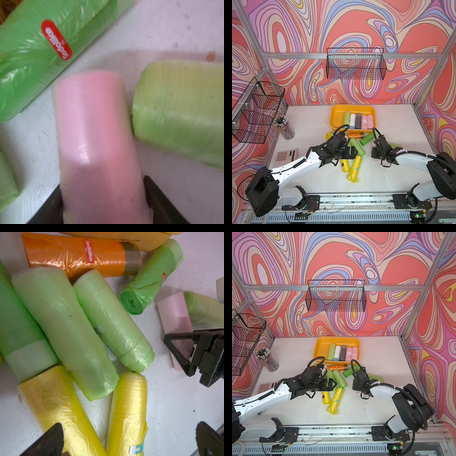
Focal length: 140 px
1. How far is the orange roll at column 77, row 255 displaced vertically from the end effector's aim, in the end effector frame?
11 centimetres up.
2. What advance is still needed to bring the fingertips level with the orange roll at column 77, row 255?
Roughly 13 centimetres.
3. How far is the orange roll at column 77, row 255 laterally from where the fingertips are?
6 centimetres to the left.
